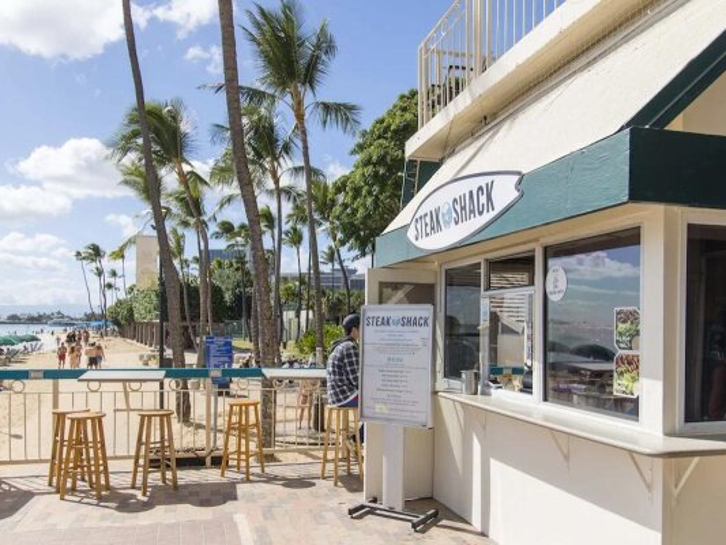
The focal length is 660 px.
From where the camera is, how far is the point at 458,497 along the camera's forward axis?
241 inches

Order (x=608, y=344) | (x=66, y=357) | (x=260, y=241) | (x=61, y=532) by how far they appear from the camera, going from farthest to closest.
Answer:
1. (x=66, y=357)
2. (x=260, y=241)
3. (x=61, y=532)
4. (x=608, y=344)

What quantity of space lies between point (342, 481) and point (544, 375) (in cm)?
322

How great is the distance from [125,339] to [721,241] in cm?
7651

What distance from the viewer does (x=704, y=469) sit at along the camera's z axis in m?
3.70

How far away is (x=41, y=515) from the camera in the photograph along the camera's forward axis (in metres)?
5.88

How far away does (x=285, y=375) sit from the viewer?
24.5 ft

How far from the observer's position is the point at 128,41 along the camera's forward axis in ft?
43.0

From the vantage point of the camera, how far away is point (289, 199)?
29.4 m

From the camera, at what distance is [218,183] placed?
24522 millimetres

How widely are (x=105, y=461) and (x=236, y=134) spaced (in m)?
5.22

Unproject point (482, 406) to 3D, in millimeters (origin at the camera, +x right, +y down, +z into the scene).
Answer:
(913, 1023, 5023)

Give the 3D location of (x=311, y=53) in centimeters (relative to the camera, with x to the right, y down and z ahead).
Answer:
(-131, -552, 1654)

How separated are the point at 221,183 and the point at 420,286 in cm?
1904

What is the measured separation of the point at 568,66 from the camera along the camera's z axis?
5.26 meters

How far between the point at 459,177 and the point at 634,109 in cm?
165

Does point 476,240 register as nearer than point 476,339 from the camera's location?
Yes

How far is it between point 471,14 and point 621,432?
485 cm

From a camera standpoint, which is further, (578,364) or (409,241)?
(409,241)

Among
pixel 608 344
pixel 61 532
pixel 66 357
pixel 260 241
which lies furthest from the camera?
pixel 66 357

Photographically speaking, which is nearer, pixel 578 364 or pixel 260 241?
pixel 578 364

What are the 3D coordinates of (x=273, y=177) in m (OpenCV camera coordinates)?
(-3.15, -3.32, 22.94)

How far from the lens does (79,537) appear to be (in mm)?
5322
